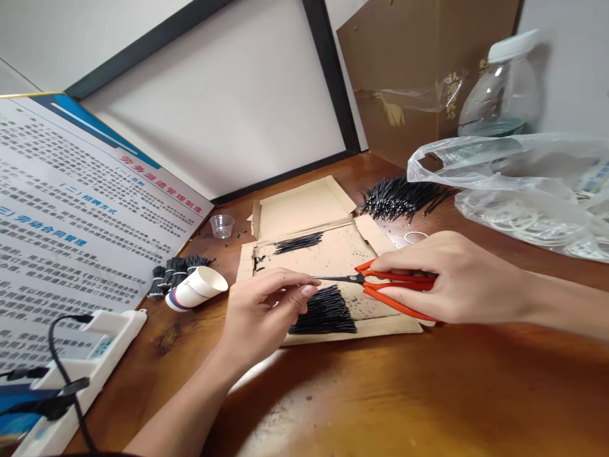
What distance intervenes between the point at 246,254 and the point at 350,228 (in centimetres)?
20.7

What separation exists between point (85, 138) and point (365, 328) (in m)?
0.722

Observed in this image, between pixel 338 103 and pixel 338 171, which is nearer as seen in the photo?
pixel 338 103

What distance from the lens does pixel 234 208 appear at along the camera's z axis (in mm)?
644

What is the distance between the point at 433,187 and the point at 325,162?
0.363 metres

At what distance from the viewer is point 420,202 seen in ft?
1.251

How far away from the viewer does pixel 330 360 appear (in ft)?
0.742

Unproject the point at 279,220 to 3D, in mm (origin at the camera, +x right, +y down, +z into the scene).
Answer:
(-61, -24, 472)

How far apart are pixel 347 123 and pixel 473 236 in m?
0.503

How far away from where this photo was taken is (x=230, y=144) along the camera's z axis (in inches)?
23.27

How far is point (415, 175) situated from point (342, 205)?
0.163m

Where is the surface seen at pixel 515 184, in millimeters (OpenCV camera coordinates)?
(219, -62, 249)

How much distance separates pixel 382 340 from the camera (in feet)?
0.746

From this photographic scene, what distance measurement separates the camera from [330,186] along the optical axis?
52.9 centimetres

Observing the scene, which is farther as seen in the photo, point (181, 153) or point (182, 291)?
point (181, 153)

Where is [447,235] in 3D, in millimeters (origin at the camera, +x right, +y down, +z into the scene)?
(103, 7, 165)

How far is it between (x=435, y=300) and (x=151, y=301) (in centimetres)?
50.4

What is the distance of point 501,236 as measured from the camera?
29.9 cm

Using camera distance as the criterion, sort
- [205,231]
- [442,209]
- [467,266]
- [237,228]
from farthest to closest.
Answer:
[205,231]
[237,228]
[442,209]
[467,266]

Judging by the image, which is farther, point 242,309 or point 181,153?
point 181,153

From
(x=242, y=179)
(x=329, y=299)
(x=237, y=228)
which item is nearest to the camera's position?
(x=329, y=299)

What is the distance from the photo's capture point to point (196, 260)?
412mm

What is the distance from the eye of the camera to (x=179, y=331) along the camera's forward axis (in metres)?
0.310
